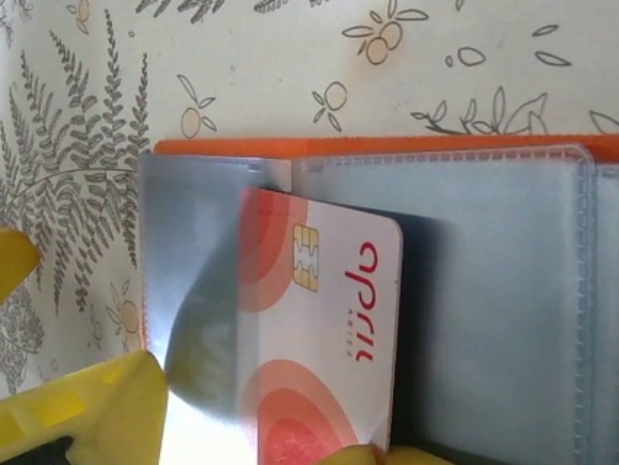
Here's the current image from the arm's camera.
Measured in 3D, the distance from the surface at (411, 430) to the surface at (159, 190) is 0.091 meters.
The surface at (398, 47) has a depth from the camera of 0.102 meters.
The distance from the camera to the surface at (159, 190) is 0.151 meters.
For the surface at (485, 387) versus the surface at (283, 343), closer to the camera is the surface at (485, 387).
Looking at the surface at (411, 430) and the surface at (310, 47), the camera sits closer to the surface at (411, 430).
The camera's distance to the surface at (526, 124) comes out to 0.085 meters.
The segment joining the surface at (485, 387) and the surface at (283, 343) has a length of 0.045 meters.
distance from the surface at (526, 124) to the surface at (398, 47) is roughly 0.030 meters
